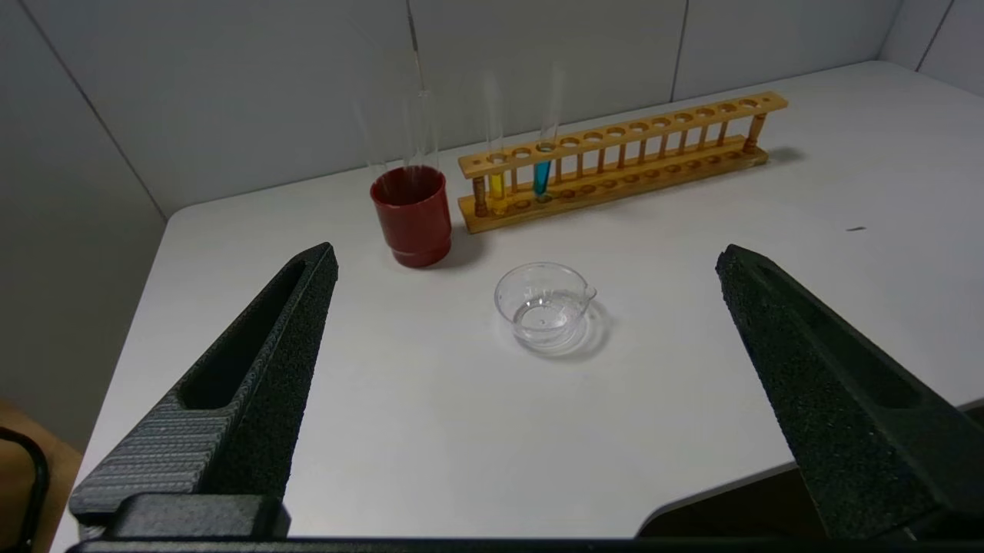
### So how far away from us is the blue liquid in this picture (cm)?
Maybe 57.5 cm.

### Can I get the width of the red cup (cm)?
7.3 cm or so.

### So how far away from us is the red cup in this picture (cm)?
Roughly 50.5 cm from the viewpoint.

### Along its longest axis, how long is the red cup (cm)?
Around 11.0 cm, longest side.

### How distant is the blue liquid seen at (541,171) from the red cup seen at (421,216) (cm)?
Estimated: 15.9 cm.

